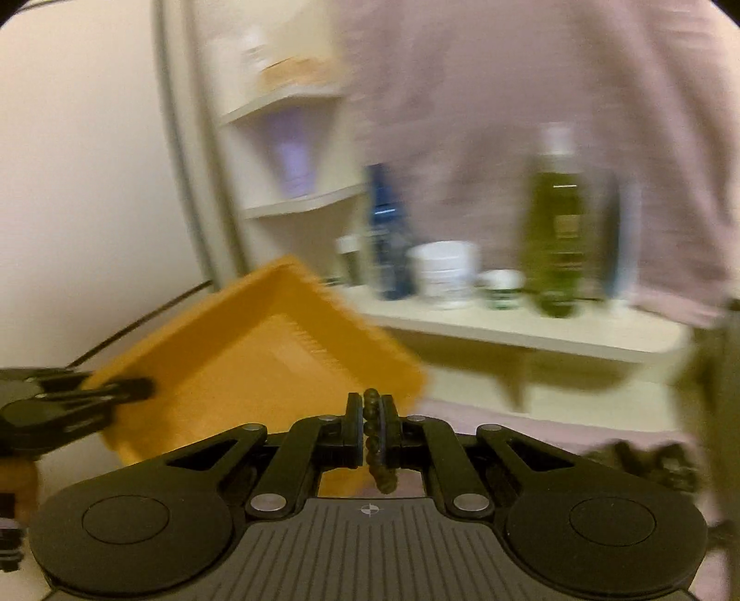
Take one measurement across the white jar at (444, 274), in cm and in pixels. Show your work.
Real size ≈ 6.5 cm
Opposite edges: (415, 279), (477, 270)
Size in the image = √((477 - 415)² + (279 - 270)²) = 63 px
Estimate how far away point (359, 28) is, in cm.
28.0
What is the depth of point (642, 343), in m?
0.232
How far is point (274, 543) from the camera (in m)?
0.045
